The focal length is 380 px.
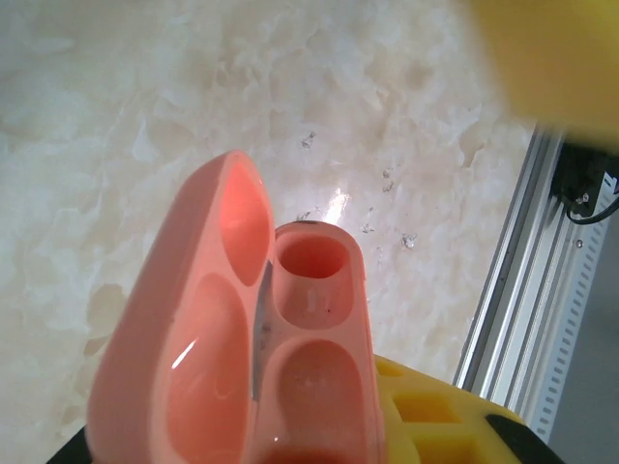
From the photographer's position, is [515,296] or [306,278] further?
[515,296]

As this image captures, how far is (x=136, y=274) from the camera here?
211mm

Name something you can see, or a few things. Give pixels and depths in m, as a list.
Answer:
- open pink case (222, 366): 0.060 m

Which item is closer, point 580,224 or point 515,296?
point 515,296

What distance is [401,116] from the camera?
0.966ft

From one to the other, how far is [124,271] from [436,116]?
260 mm

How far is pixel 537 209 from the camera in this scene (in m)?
0.38

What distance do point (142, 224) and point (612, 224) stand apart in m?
0.52

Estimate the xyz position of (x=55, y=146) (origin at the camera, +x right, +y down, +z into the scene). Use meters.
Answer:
(-0.126, -0.045, 0.192)

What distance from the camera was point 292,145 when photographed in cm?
25.2

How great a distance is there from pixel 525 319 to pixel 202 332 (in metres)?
0.40

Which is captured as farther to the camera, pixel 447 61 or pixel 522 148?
pixel 522 148

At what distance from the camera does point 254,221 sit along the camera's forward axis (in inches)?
3.08

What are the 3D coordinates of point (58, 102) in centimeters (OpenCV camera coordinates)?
(-12.5, -6.7, 19.2)

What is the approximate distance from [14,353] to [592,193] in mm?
515

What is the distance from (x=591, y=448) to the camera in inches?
17.20

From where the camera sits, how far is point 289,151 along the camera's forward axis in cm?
25.2

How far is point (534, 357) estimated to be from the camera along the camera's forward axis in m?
0.38
